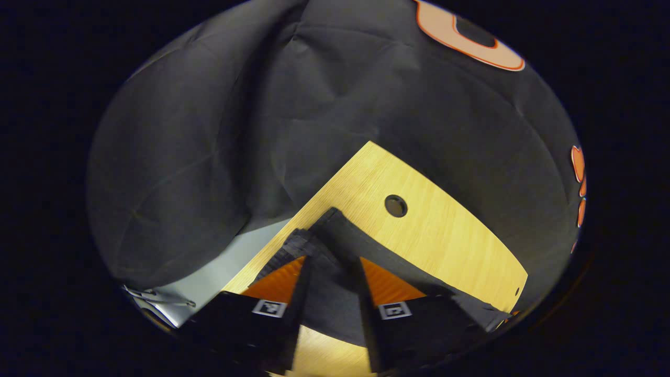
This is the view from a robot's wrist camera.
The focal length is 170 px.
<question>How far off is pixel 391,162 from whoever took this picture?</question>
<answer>16.8 in.</answer>
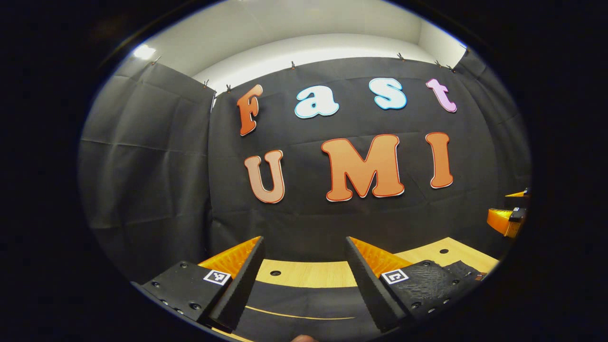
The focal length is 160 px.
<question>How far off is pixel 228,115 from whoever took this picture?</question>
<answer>36.5 in.</answer>
